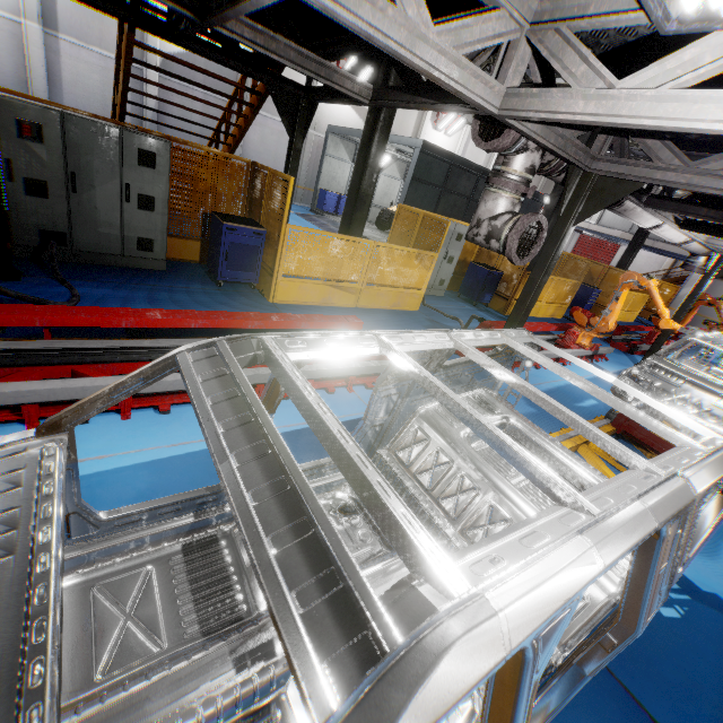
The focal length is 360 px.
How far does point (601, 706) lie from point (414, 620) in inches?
112

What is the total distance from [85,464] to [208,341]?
7.44 ft

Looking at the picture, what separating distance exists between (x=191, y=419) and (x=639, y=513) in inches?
141

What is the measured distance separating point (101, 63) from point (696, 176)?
2132 cm

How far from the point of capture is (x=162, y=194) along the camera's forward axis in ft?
20.5

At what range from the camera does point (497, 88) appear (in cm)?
316

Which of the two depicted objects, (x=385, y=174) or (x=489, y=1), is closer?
(x=489, y=1)

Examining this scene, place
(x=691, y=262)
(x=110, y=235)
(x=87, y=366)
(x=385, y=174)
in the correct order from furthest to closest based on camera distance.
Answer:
(x=385, y=174) > (x=691, y=262) > (x=110, y=235) > (x=87, y=366)

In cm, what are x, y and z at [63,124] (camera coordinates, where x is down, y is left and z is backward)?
(-341, 429, -521)

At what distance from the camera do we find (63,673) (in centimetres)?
158

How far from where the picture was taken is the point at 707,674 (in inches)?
110

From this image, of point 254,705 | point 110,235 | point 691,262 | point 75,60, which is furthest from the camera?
point 75,60

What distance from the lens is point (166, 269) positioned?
7000 millimetres

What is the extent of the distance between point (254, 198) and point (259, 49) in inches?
150

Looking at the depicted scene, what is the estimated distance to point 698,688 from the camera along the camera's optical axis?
2.69 metres

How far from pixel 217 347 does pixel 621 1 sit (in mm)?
3602

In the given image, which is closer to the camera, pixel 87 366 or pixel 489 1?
pixel 489 1

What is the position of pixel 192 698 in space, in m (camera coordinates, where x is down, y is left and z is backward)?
(1.43, 0.72, -1.54)

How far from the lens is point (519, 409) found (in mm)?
5969

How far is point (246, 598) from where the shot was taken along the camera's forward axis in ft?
6.72

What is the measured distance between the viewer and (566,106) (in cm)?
285

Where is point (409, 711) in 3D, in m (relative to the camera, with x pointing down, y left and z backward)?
(0.60, -0.08, -0.62)

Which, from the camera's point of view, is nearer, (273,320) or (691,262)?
(273,320)
